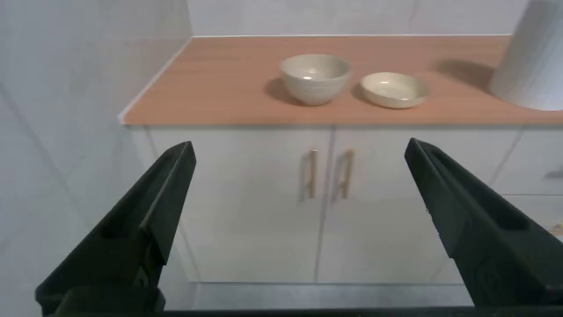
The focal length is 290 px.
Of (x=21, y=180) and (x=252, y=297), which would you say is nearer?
(x=21, y=180)

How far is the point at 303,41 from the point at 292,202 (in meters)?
0.521

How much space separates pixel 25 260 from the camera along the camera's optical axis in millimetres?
322

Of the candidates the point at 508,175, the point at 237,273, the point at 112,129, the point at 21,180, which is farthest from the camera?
the point at 237,273

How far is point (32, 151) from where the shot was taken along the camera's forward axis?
12.85 inches

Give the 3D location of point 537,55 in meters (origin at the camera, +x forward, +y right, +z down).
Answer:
(0.546, 0.494, -0.204)

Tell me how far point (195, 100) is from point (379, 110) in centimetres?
37.1

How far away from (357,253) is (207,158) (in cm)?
50.2

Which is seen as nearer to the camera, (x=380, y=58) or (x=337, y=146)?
(x=337, y=146)

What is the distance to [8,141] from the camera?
299 mm

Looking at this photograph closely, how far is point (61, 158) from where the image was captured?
1.201 feet

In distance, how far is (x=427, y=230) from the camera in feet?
2.443

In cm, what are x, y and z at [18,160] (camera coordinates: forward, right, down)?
(31.1, -28.9, -0.1)

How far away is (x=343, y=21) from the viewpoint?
0.933 meters

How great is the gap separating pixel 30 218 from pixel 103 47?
265mm

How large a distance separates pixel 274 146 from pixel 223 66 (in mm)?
311

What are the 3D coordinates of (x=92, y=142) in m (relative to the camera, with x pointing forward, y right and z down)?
(0.422, -0.281, -0.029)

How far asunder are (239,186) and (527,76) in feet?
2.082

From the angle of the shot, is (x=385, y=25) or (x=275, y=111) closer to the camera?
(x=275, y=111)

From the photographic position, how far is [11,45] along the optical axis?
11.83 inches

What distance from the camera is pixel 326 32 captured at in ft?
3.130

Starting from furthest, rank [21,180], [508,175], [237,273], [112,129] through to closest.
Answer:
1. [237,273]
2. [508,175]
3. [112,129]
4. [21,180]

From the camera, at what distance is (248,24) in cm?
92.7
